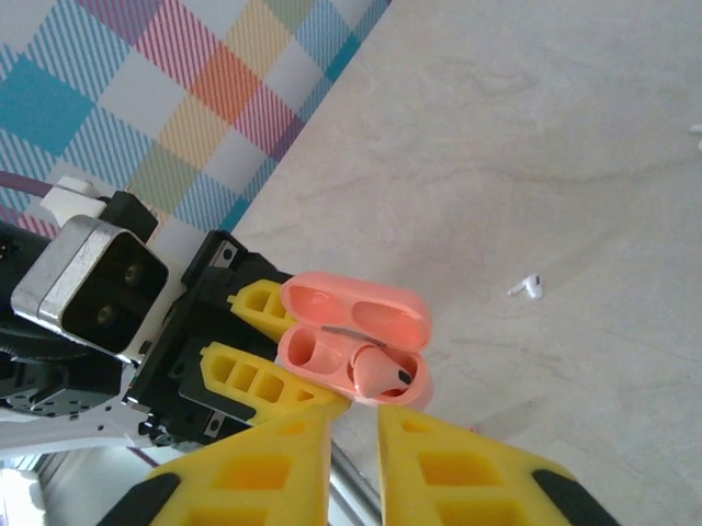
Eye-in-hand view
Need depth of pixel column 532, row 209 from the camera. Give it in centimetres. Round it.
44cm
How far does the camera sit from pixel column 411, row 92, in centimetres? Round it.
60cm
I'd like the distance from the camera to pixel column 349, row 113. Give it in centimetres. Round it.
66cm
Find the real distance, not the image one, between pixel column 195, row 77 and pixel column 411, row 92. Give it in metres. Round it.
0.31m
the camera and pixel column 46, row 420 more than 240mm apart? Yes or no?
yes
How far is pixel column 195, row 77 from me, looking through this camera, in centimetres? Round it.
62cm
